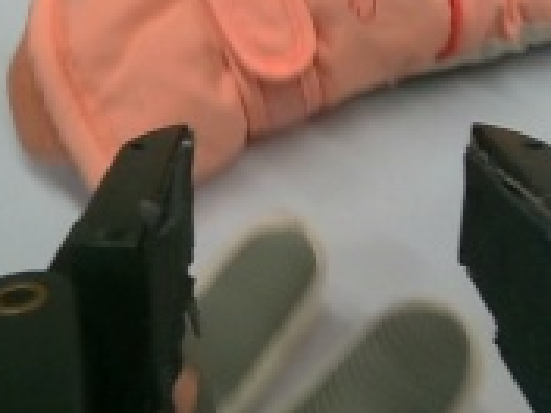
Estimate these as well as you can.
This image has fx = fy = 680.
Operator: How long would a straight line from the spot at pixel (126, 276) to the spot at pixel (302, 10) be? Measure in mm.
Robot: 113 millimeters
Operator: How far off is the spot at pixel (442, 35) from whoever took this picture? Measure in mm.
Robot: 175 millimeters
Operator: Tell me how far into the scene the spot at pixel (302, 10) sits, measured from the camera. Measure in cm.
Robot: 16.9 centimeters
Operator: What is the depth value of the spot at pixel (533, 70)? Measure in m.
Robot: 0.196 meters
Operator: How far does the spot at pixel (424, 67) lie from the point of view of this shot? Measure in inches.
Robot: 7.2 inches
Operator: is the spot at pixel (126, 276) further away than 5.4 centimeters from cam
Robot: yep
